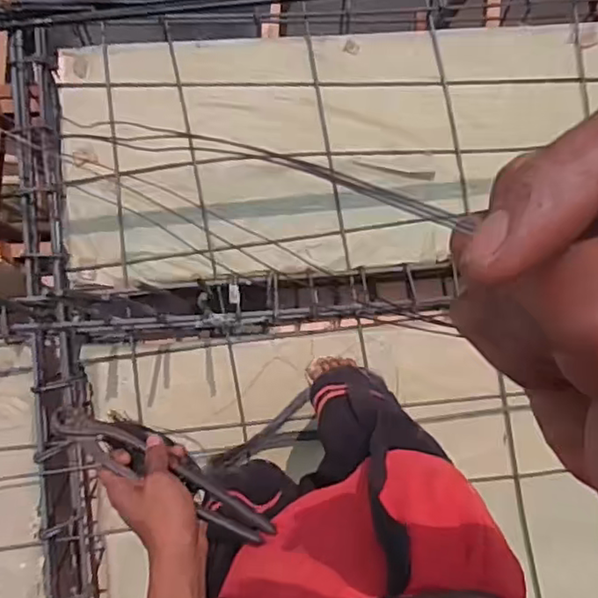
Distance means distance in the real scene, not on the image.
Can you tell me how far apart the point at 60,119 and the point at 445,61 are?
843 millimetres

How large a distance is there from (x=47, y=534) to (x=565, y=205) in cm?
133.8

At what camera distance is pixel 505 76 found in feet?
4.482

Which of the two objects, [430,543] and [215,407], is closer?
[430,543]

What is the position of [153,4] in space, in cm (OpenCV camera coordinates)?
(-19.9, -40.2, 85.0)

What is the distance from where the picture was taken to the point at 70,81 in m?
1.334

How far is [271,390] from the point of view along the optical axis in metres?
1.306

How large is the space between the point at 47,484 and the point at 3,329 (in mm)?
327

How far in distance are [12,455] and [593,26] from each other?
5.314ft

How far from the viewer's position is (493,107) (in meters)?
1.389

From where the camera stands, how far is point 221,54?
134.7cm

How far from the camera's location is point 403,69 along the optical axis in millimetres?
1384

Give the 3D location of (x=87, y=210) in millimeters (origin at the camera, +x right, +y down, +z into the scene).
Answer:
(-453, -189, 1331)

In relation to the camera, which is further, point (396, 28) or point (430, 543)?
point (396, 28)

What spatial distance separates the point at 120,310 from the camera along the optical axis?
1300 mm

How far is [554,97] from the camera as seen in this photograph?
1.383 meters

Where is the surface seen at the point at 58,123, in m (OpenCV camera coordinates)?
(-0.514, -0.375, 1.329)

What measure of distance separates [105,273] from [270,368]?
405 millimetres

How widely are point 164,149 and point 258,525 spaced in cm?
104.0

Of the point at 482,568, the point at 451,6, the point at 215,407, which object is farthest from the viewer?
the point at 451,6

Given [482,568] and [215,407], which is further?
[215,407]

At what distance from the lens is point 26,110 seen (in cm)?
131.8

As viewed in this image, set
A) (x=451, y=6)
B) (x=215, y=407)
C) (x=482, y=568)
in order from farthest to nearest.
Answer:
(x=451, y=6) → (x=215, y=407) → (x=482, y=568)
